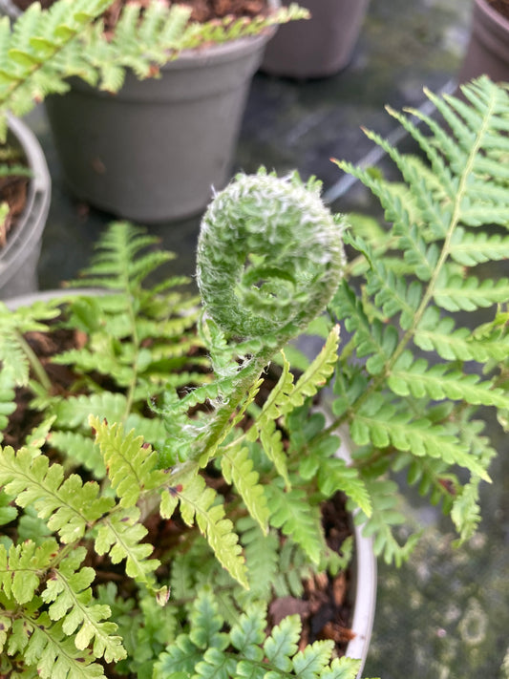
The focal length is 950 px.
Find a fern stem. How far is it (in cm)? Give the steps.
Location: (430, 286)
Edge pixels: (332, 430), (490, 109)
Size in pixels = √((490 - 332)² + (430 - 109)²) = 358 px
Real size ≈ 13.5 cm
Depth = focal length · real size / size in pixels = 950 · 13.5 / 358 = 35.8 cm
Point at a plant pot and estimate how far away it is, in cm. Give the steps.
Location: (157, 133)
Edge pixels: (67, 184), (271, 33)
Size in pixels = √((271 - 67)² + (184 - 33)²) = 254 px
Real size ≈ 16.0 cm
Depth = focal length · real size / size in pixels = 950 · 16.0 / 254 = 59.8 cm
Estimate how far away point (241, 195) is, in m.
0.254
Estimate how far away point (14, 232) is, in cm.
47.9
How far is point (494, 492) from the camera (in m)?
0.582
